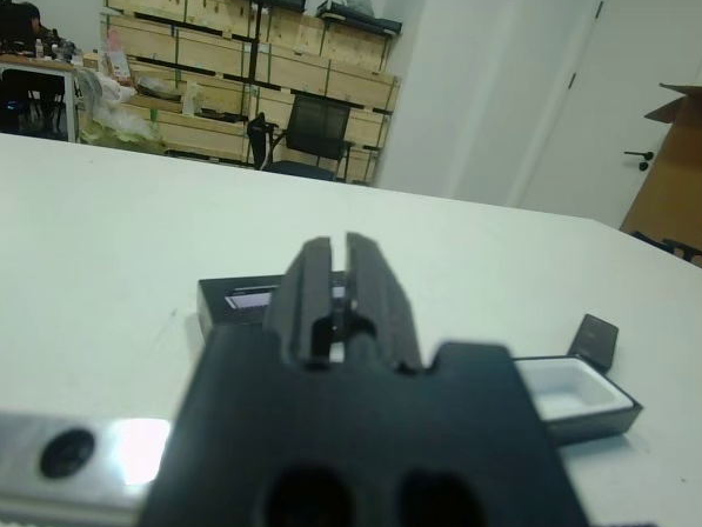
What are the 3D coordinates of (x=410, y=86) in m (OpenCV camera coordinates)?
(0.439, -1.301, 2.602)

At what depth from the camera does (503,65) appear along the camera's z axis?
8.654 feet

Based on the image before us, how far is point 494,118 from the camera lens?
2.783 m

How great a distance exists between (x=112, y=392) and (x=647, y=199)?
100.20 inches

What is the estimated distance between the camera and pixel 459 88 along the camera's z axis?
2658mm

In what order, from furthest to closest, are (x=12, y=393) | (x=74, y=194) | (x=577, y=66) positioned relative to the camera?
1. (x=577, y=66)
2. (x=74, y=194)
3. (x=12, y=393)

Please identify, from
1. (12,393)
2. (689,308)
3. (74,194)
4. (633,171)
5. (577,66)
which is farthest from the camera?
(577,66)

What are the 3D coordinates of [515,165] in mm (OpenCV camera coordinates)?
(1365, -815, 2964)

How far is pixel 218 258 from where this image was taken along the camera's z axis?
29.8 centimetres

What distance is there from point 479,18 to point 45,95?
124.95 inches

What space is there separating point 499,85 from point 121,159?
2.872 meters

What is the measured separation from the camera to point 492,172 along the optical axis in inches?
116.21

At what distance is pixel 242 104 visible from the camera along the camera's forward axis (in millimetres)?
2638

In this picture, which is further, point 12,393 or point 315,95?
point 315,95

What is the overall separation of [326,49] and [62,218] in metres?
2.837

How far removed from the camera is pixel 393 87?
2.661 metres

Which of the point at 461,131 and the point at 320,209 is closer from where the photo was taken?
the point at 320,209

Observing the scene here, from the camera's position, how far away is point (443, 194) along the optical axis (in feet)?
9.752

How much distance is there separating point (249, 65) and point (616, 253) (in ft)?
8.850

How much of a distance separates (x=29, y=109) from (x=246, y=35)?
1.698 meters

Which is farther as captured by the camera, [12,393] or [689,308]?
[689,308]

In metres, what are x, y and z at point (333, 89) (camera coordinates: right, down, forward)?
(-0.131, -1.278, 2.581)

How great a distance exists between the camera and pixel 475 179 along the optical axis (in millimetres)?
2956
